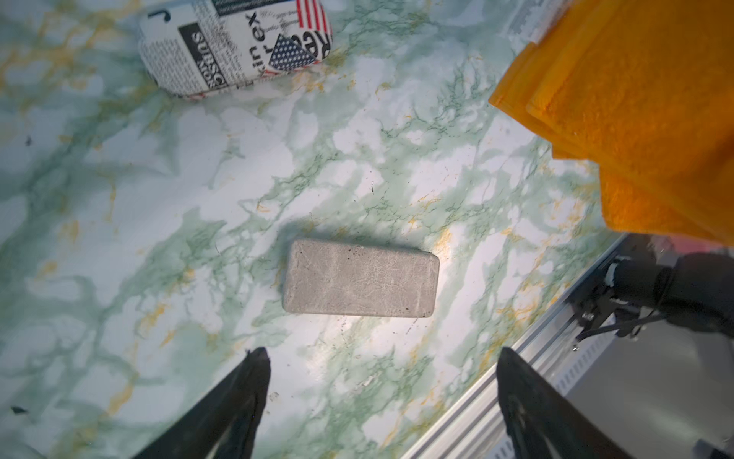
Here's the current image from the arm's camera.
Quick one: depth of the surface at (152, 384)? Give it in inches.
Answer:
9.4 in.
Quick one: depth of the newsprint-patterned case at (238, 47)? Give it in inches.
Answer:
9.0 in.
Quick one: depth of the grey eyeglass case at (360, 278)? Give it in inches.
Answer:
10.2 in.
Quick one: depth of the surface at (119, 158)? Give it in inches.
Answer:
8.9 in.
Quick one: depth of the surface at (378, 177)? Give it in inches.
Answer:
11.8 in.
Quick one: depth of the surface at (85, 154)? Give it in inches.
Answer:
8.6 in.
